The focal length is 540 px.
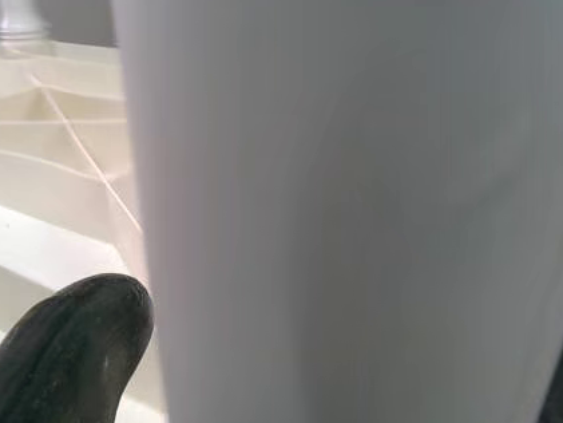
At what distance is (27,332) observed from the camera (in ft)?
0.233

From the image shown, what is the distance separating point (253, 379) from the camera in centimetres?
7.2

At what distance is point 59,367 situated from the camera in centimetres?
6.5

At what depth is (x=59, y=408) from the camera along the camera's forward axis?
6.3 centimetres

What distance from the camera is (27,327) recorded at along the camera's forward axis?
0.073m

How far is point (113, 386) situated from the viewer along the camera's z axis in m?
0.076

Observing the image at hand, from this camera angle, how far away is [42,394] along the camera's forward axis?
61mm

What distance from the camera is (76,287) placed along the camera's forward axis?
85 millimetres

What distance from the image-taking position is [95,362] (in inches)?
2.80
